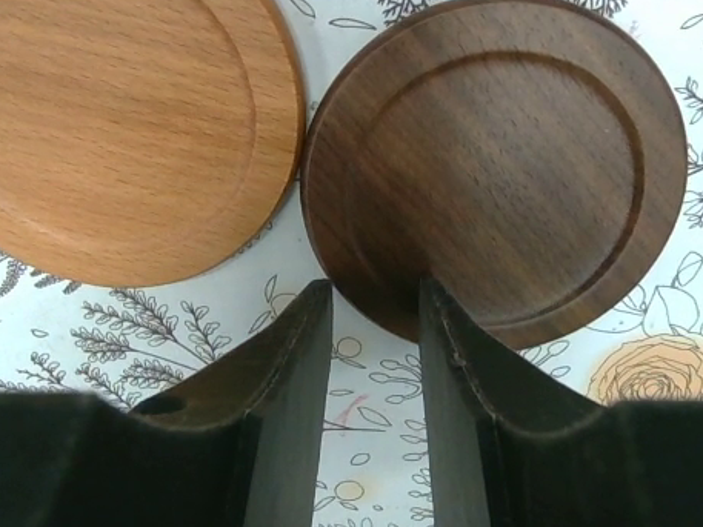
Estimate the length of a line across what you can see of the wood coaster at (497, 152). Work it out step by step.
Real size ≈ 8.7 cm
Edge pixels: (306, 153), (683, 185)
Apparent size = √((683 − 306)² + (185 − 153)²) = 378 px
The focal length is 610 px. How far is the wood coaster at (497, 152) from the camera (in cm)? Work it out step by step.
Depth = focal length × real size / apparent size = 610 × 8.7 / 378 = 14.0 cm
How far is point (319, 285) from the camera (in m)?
0.140
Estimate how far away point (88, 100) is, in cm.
13.1
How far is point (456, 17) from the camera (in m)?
0.124
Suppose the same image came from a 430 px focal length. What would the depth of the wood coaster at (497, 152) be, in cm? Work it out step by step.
Depth = focal length × real size / apparent size = 430 × 8.7 / 378 = 9.9 cm
